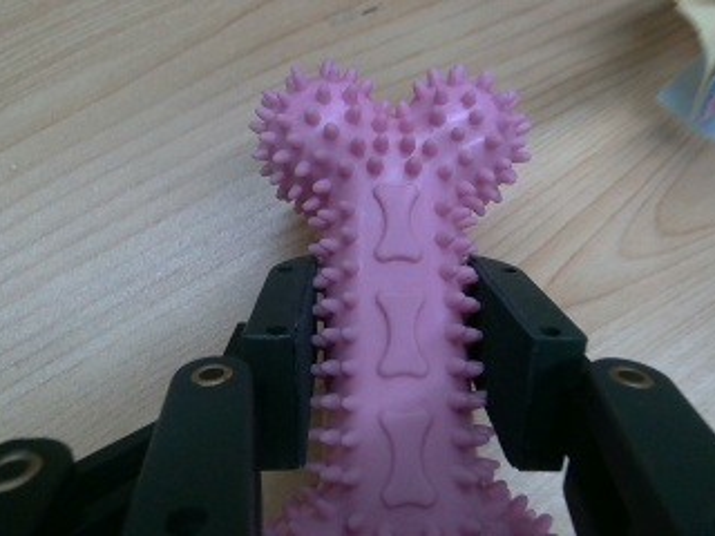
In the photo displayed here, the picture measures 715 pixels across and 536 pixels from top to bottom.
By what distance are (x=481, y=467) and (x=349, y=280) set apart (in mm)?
34

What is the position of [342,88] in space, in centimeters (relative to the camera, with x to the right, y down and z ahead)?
(-0.3, -3.2, 8.7)

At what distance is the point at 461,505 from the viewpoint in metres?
0.066

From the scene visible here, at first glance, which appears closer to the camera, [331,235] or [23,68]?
[331,235]

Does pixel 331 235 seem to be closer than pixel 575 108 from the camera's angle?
Yes

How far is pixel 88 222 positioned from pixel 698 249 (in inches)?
6.87

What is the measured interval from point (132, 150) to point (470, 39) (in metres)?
0.112

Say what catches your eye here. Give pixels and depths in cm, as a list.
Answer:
- pink spiky rubber bone (396,278): 7.6 cm

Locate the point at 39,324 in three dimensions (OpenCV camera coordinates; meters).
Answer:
(-0.081, 0.015, 0.121)

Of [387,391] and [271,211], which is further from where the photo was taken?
[271,211]

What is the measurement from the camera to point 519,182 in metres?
0.146

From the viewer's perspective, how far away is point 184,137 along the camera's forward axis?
14.0 centimetres

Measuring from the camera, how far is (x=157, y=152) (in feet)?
0.451

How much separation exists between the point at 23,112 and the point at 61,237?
41mm

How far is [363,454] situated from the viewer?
0.068 meters

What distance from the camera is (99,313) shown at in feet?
0.404

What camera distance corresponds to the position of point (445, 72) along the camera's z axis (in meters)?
0.155

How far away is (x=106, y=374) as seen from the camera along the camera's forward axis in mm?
119
